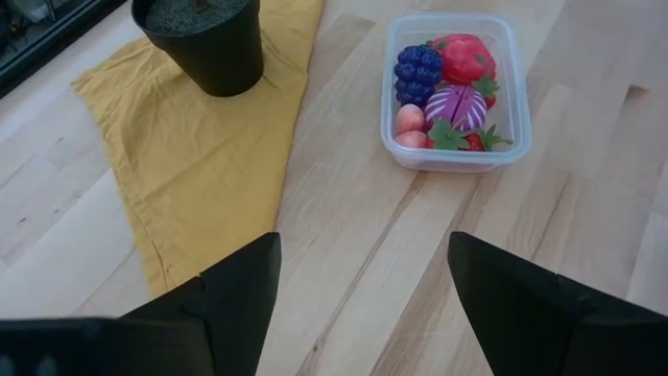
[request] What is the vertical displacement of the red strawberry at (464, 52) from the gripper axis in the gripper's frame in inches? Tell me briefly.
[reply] Around 2.8 inches up, I think.
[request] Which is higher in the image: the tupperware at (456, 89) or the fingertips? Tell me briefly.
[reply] The tupperware at (456, 89) is higher in the image.
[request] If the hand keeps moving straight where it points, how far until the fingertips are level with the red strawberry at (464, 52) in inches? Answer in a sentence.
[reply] The red strawberry at (464, 52) is 9.9 inches ahead.
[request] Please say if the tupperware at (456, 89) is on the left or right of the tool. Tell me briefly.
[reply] Right, no doubt.
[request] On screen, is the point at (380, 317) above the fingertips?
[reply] No.
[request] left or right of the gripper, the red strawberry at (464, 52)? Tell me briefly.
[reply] The red strawberry at (464, 52)? right.
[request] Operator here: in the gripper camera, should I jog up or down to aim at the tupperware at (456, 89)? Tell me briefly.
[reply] Needs to go up.
